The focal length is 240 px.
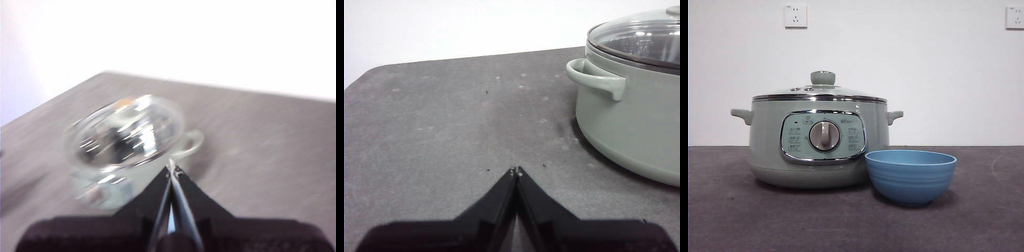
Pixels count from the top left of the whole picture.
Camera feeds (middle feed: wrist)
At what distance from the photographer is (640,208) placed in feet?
0.81

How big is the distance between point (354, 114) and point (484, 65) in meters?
0.34

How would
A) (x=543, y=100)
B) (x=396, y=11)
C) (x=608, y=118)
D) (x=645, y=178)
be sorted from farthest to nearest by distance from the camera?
1. (x=396, y=11)
2. (x=543, y=100)
3. (x=645, y=178)
4. (x=608, y=118)

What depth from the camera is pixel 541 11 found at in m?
0.72

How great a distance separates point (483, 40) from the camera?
0.74 metres

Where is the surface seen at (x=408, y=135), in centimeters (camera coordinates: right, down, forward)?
(-17.6, 1.5, 39.1)

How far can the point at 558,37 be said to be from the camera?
2.509 ft

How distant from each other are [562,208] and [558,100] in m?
0.39

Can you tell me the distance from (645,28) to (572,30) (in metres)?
0.45

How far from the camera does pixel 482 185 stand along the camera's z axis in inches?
11.31

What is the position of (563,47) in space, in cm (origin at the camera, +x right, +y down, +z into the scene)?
(15.1, -25.0, 76.2)

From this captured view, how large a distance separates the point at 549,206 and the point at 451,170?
246 mm

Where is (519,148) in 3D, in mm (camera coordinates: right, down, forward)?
(5, 32, 344)

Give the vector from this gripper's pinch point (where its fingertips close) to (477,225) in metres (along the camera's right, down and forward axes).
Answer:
(-0.009, -0.004, -0.077)

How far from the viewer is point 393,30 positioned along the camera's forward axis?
69.2 centimetres

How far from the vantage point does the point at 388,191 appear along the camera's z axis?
11.35 inches

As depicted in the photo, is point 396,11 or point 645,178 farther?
point 396,11

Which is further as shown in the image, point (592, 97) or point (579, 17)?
point (579, 17)

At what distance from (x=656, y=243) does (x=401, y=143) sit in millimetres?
383

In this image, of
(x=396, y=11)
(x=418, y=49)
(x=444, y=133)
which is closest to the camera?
(x=444, y=133)

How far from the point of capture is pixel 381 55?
72.2cm

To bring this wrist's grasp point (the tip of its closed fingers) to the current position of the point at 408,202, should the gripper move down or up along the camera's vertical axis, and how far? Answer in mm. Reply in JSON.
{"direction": "down", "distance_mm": 60}

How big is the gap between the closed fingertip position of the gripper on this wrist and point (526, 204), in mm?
43

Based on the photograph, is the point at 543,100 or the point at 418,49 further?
the point at 418,49

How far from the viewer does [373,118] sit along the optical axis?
44.5 cm

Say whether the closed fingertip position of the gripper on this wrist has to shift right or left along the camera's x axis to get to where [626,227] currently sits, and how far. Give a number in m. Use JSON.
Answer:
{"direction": "right", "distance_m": 0.025}

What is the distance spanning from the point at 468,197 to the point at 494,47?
586 millimetres
